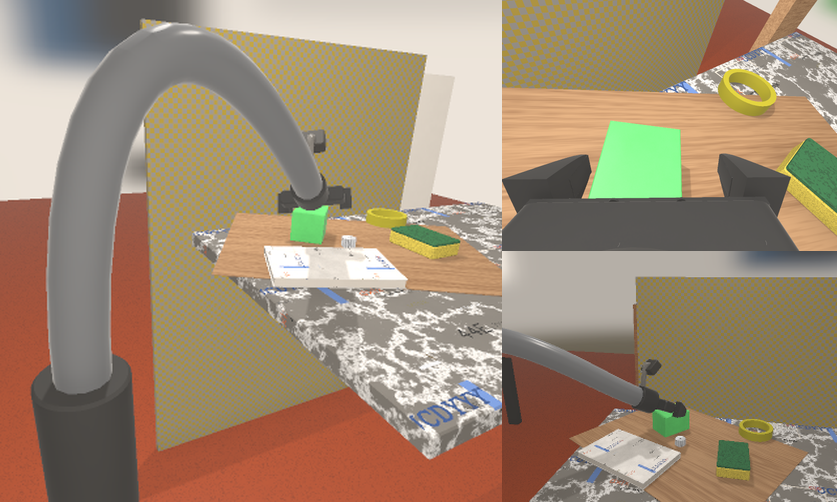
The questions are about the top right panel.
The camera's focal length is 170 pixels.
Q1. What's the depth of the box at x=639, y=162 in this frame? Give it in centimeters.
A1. 14.0 cm.

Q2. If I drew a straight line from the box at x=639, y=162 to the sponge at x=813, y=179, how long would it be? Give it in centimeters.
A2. 20.0 cm.

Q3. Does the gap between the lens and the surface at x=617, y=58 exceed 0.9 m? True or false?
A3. False.

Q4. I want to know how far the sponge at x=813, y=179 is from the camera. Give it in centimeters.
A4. 19.8 cm.

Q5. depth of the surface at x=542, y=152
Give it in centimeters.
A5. 19.1 cm.

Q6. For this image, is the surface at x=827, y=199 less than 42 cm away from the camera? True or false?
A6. True.

